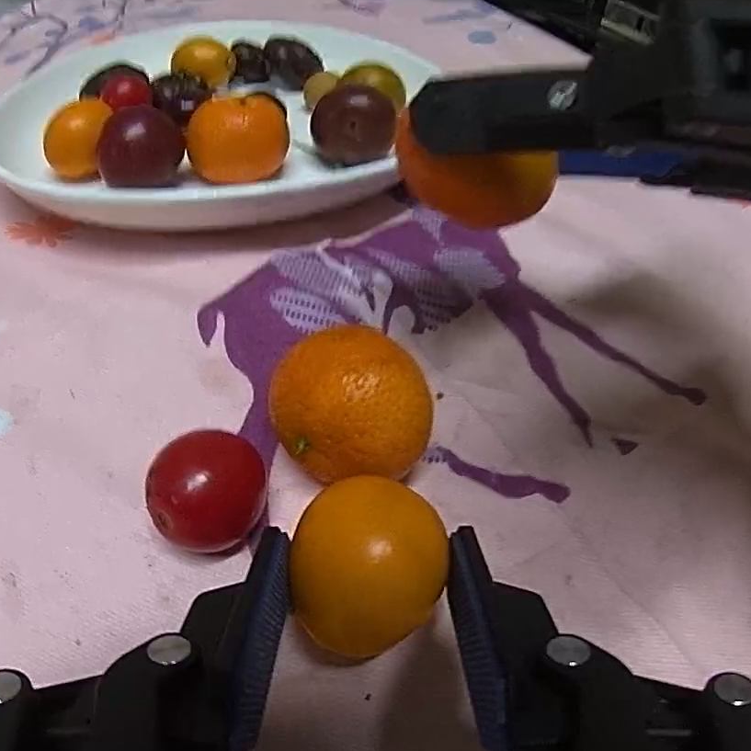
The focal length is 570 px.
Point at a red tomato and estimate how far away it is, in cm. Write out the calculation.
Pixel: (208, 479)
Opposite edges: (200, 552), (211, 430)
Apparent span = √((211 - 200)² + (552 - 430)²) = 122 px
Real span ≈ 3.0 cm
Depth = focal length × real span / apparent span = 570 × 3.0 / 122 = 14.0 cm
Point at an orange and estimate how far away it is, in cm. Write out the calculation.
Pixel: (351, 408)
Opposite edges: (268, 407), (431, 398)
Apparent span = √((431 - 268)² + (407 - 398)²) = 163 px
Real span ≈ 4.1 cm
Depth = focal length × real span / apparent span = 570 × 4.1 / 163 = 14.3 cm
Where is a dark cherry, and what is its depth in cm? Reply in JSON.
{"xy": [351, 126], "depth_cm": 23.1}
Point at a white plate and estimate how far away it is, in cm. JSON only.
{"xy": [8, 142], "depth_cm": 22.1}
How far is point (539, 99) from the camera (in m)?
0.093
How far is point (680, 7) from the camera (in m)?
0.052
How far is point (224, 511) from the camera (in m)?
0.128
